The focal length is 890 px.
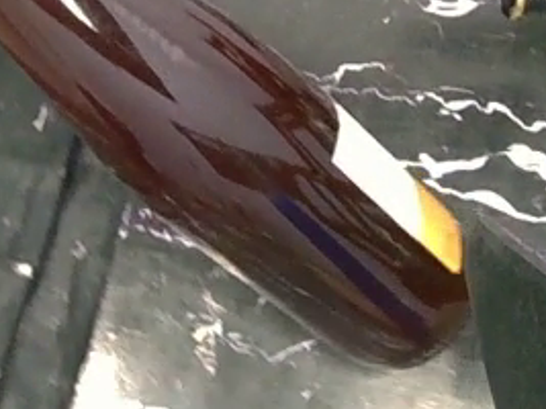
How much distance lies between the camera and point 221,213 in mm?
295

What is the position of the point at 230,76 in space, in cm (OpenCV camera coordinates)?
(-1.4, -4.1, 28.1)

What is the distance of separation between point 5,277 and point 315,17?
0.665 feet

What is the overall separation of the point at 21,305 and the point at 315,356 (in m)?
0.141

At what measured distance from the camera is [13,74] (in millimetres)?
449

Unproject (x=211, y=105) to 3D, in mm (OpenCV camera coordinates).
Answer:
(-20, -32, 278)

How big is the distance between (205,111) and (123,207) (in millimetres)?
171

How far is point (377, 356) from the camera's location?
34.2 centimetres

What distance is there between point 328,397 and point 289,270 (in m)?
0.118

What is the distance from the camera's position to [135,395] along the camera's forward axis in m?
0.408

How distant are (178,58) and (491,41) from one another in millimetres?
232

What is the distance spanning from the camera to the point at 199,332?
0.416 m

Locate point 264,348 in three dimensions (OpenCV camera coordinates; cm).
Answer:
(-0.4, 6.5, 41.4)

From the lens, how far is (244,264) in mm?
315

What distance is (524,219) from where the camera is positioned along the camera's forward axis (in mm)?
429

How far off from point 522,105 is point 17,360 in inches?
10.78

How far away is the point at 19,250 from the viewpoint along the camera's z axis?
0.428 meters

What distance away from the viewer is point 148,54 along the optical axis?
0.266 meters
